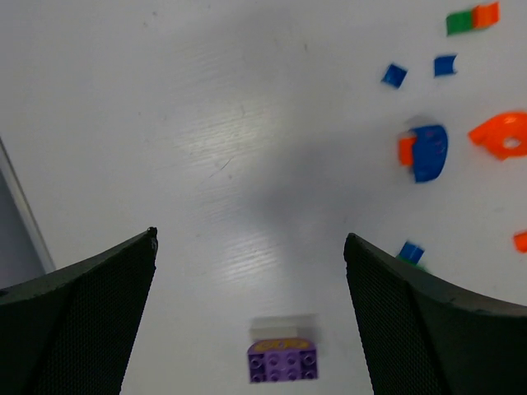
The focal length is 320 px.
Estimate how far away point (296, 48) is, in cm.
28.2
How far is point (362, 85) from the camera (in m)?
0.286
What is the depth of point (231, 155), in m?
0.299
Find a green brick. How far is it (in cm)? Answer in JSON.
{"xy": [458, 20], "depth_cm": 26.7}
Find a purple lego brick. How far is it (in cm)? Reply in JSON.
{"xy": [277, 360], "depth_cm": 28.7}
